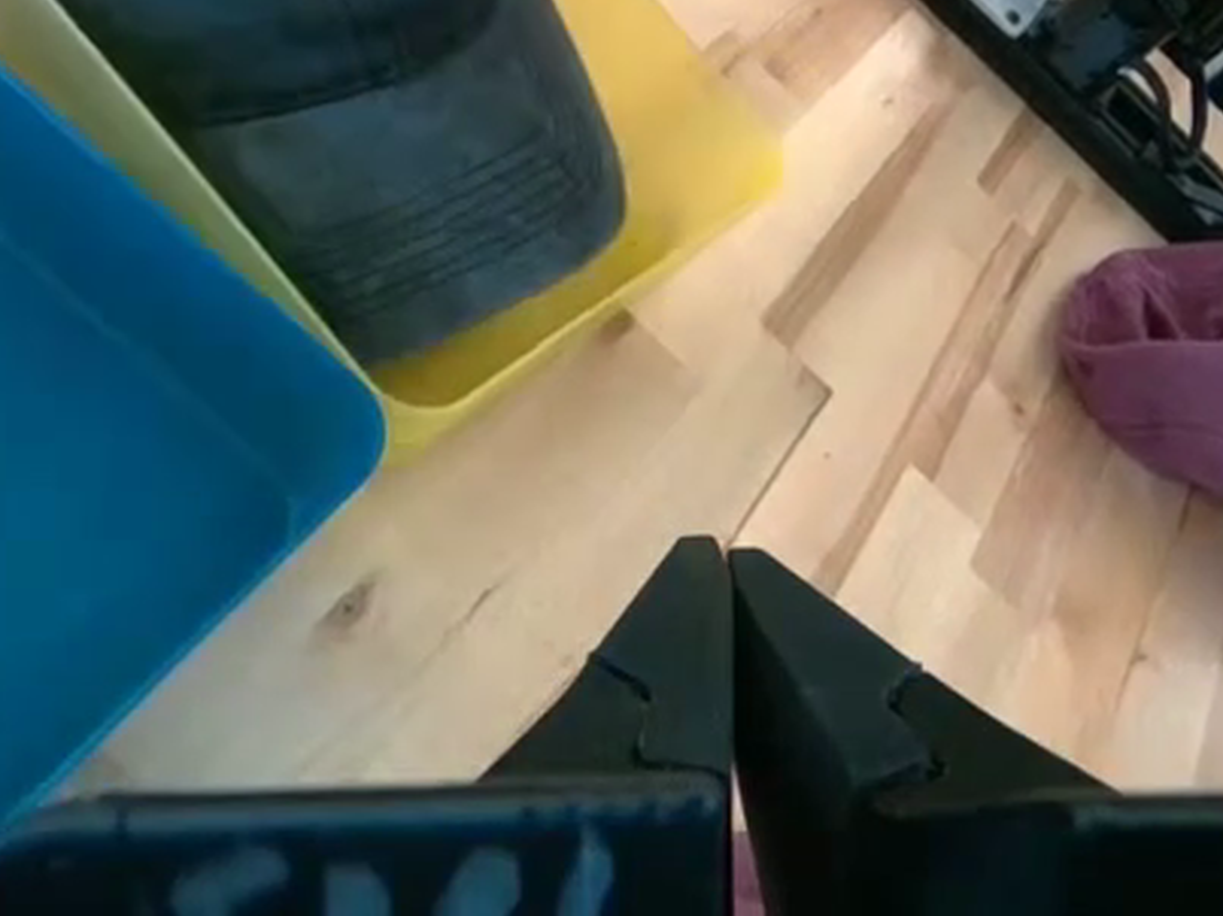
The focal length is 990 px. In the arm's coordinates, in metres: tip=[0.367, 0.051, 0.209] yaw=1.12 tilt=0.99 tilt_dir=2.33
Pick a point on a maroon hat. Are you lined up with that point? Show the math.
Maroon hat: pixel (1221, 386)
Where the gripper would land if lowered straight down: (309, 853)
Gap right in the picture: about 0.339 m
Gap up in the picture: about 0.199 m
Picture right, in the arm's axes = (cos(yaw), sin(yaw)) = (cos(1.12), sin(1.12)) = (0.436, 0.900)
Picture up, in the arm's axes = (-sin(yaw), cos(yaw)) = (-0.900, 0.436)
Move = gap right * picture right + gap up * picture up = 0.339 * (0.436, 0.900) + 0.199 * (-0.900, 0.436) = (-0.031, 0.392) m
Goal = tip + move = (0.367, 0.051) + (-0.031, 0.392) = (0.336, 0.443) m
Length of the move = sqrt((-0.031)^2 + 0.392^2) = 0.393 m
Lined up (within 0.02 m)? 0.393 >= 0.02, so no
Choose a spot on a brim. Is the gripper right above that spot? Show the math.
Brim: pixel (426, 192)
Where the gripper would land if lowered straight down: (309, 853)
Gap right in the picture: about -0.012 m, after correcting for the viewing angle (in raw pixels, the point is right of the landing spot)
Gap up in the picture: about 0.182 m
Picture right, in the arm's axes = (cos(yaw), sin(yaw)) = (cos(1.12), sin(1.12)) = (0.436, 0.900)
Picture up, in the arm's axes = (-sin(yaw), cos(yaw)) = (-0.900, 0.436)
Move = gap right * picture right + gap up * picture up = -0.012 * (0.436, 0.900) + 0.182 * (-0.900, 0.436) = (-0.169, 0.069) m
Goal = tip + move = (0.367, 0.051) + (-0.169, 0.069) = (0.198, 0.120) m
Length of the move = sqrt((-0.169)^2 + 0.069^2) = 0.183 m
Lined up (within 0.02 m)? 0.183 >= 0.02, so no
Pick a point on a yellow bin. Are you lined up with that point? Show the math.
Yellow bin: pixel (432, 380)
Where the gripper would land if lowered straight down: (309, 853)
Gap right in the picture: about 0.012 m
Gap up in the picture: about 0.154 m
Picture right, in the arm's axes = (cos(yaw), sin(yaw)) = (cos(1.12), sin(1.12)) = (0.436, 0.900)
Picture up, in the arm's axes = (-sin(yaw), cos(yaw)) = (-0.900, 0.436)
Move = gap right * picture right + gap up * picture up = 0.012 * (0.436, 0.900) + 0.154 * (-0.900, 0.436) = (-0.133, 0.078) m
Goal = tip + move = (0.367, 0.051) + (-0.133, 0.078) = (0.234, 0.129) m
Length of the move = sqrt((-0.133)^2 + 0.078^2) = 0.154 m
Lined up (within 0.02 m)? 0.154 >= 0.02, so no
